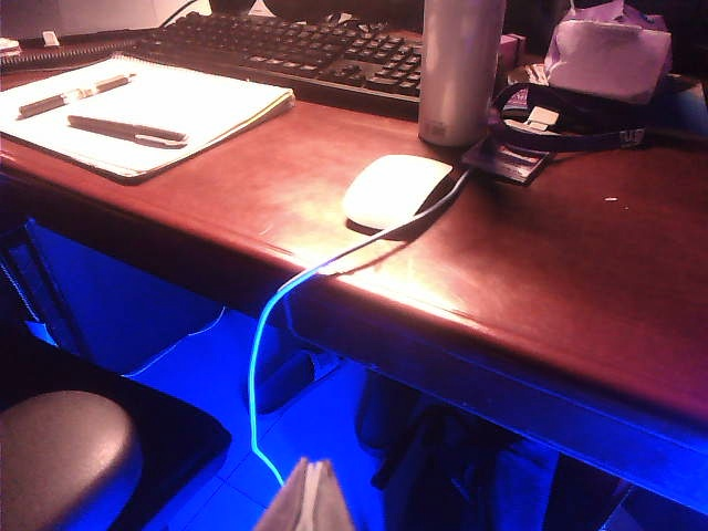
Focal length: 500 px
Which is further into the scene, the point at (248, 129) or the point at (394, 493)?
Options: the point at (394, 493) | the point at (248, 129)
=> the point at (394, 493)
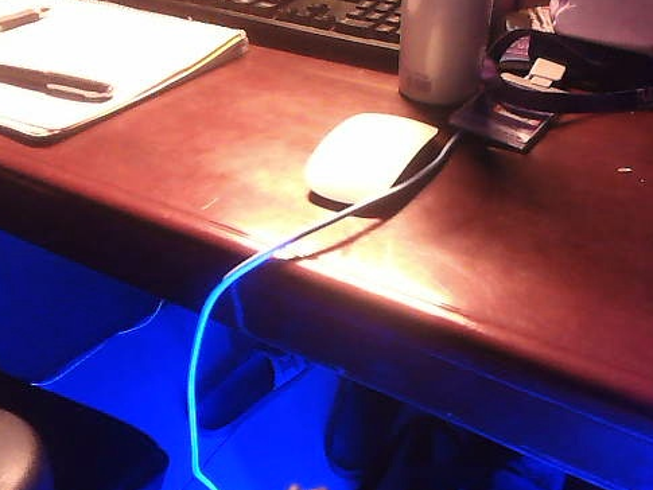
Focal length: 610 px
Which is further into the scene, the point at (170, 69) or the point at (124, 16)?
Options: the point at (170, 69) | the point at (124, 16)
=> the point at (124, 16)
